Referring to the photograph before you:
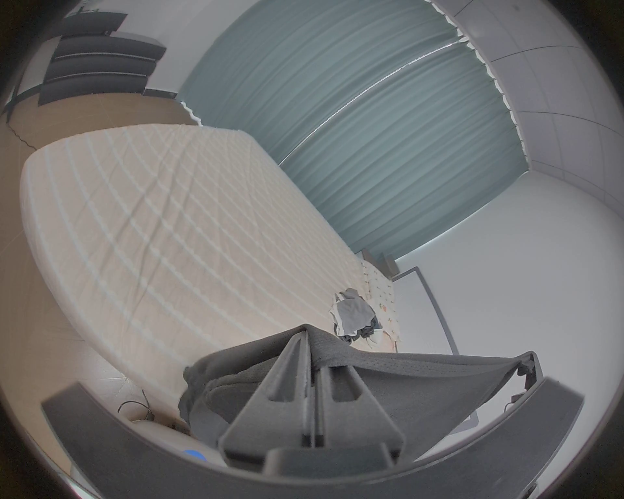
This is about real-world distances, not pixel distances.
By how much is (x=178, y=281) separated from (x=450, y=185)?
87.10 inches

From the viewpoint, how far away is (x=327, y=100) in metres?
1.22

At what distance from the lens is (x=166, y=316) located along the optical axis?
0.28 metres

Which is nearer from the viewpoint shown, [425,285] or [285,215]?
[285,215]

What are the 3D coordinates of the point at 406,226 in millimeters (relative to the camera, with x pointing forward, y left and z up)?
(1739, -1075, 259)

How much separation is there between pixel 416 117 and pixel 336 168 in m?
0.94

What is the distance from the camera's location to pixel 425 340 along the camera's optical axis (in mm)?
1005

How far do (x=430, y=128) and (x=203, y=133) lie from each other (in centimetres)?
184.2

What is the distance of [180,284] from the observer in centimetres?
34.0

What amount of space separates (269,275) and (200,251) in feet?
0.83

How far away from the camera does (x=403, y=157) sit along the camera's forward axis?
137.3 cm

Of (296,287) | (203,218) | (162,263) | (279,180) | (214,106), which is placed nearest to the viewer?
(162,263)

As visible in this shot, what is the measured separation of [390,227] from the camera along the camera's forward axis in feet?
5.83

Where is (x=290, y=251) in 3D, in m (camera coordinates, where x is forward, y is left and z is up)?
(0.787, 0.099, -0.011)

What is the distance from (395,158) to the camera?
139.5cm

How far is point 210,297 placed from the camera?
1.268 ft

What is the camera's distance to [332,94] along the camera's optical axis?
3.891 feet

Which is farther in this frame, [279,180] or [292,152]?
[292,152]

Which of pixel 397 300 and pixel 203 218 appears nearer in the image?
pixel 203 218

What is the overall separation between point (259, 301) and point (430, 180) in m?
1.87

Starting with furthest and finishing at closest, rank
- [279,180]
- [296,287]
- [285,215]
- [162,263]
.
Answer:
[279,180], [285,215], [296,287], [162,263]

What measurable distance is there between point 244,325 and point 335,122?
169.1 centimetres

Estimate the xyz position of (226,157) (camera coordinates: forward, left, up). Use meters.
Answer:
(0.772, 0.449, 0.490)
